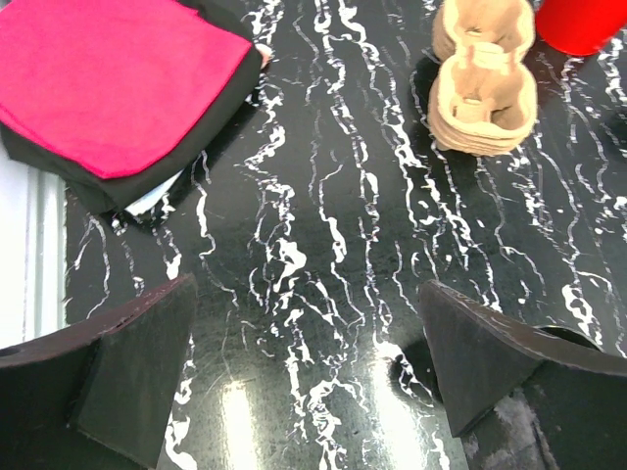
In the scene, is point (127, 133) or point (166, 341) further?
point (127, 133)

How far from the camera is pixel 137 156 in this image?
1.294ft

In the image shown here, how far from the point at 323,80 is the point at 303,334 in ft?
1.04

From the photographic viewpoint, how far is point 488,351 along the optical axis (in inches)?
3.71

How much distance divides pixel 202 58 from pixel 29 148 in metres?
0.21

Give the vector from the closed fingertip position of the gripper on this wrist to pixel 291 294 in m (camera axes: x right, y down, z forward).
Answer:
(-0.023, 0.039, 0.253)

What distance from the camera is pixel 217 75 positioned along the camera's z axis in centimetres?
42.9

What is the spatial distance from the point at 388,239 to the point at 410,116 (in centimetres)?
16.9

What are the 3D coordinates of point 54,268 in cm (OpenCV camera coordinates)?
(-27.3, 3.2, 39.6)

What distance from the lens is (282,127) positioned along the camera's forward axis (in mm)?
464

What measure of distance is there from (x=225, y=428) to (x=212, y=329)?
0.09 m

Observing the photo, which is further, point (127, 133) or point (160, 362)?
point (127, 133)

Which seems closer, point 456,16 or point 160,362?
point 160,362

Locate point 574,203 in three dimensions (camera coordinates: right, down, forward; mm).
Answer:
(313, -43, 456)

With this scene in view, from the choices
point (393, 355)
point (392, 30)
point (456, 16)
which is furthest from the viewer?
point (392, 30)

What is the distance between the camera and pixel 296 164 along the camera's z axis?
0.45m

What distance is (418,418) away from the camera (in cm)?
37.2

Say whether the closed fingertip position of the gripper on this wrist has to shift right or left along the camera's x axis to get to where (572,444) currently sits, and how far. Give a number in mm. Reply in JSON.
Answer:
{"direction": "right", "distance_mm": 47}

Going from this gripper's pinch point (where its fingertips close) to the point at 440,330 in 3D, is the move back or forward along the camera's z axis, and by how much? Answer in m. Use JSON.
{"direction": "back", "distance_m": 0.021}

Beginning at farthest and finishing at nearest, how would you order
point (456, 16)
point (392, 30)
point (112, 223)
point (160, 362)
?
1. point (392, 30)
2. point (456, 16)
3. point (112, 223)
4. point (160, 362)

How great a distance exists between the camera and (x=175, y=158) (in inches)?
16.12

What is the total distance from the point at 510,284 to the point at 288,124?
31.6cm

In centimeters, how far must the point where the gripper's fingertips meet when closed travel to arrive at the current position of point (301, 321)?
25.4

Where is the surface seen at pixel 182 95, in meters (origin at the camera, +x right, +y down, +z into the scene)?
(-0.146, -0.159, 0.420)

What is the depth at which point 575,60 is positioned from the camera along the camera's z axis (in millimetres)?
525

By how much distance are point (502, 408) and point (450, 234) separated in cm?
36.7

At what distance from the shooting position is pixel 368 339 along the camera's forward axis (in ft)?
1.29
